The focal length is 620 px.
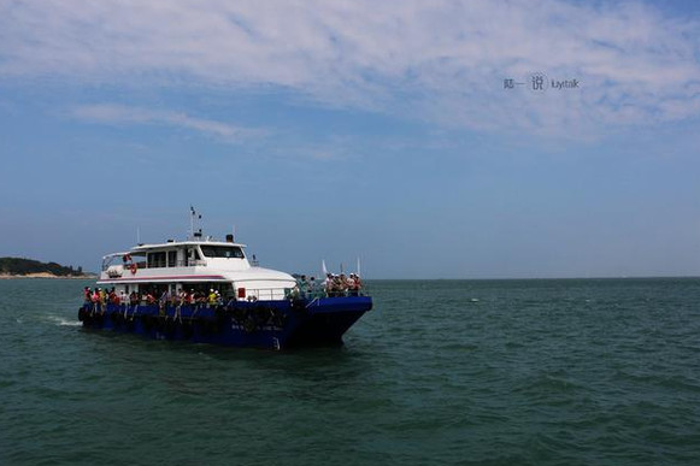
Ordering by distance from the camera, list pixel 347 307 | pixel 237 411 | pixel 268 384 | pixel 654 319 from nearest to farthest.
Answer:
pixel 237 411 < pixel 268 384 < pixel 347 307 < pixel 654 319

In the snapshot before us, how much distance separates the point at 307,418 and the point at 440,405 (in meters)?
3.79

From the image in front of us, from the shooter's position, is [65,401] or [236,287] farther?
[236,287]

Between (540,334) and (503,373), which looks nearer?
(503,373)

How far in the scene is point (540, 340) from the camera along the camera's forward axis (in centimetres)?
3176

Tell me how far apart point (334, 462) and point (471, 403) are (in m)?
5.98

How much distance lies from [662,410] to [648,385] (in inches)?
137

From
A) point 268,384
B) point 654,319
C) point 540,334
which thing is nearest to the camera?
point 268,384

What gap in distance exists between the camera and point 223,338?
2724cm

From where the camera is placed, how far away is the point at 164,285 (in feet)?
105

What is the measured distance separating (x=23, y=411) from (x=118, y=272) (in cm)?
1962

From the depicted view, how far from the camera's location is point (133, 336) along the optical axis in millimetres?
32503

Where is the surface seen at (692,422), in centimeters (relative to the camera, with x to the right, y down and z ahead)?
(849, 470, 1533)

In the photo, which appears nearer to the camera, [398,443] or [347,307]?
[398,443]

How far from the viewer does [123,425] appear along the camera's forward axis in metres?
15.1

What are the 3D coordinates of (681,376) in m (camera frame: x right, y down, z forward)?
(11.40, 4.94, 21.24)

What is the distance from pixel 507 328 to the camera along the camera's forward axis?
3862cm

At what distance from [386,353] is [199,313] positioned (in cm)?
866

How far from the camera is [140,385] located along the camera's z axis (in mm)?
19678

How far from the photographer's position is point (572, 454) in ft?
42.5

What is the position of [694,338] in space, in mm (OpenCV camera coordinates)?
(17965, 5534, 32190)

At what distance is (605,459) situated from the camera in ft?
41.5

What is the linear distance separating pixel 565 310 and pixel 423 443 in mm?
45937
